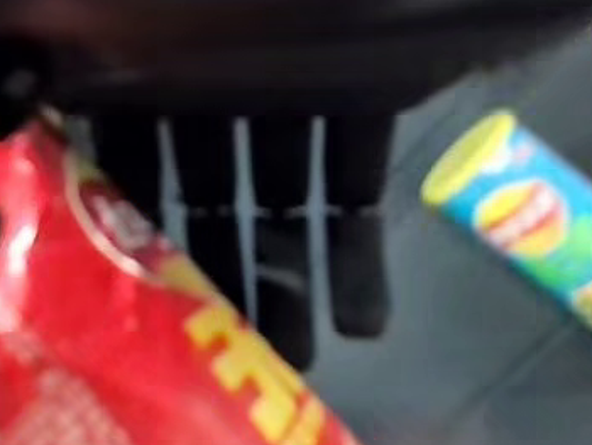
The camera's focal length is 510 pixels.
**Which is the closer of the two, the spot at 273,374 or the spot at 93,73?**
the spot at 93,73

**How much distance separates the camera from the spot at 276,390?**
3.5 inches

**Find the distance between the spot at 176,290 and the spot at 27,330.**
1.0 inches

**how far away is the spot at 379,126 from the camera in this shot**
4.1 inches

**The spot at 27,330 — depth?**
3.1 inches

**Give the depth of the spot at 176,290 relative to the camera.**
3.5 inches

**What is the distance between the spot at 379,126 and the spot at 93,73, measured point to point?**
2.3 inches

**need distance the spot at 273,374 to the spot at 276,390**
0.1 inches

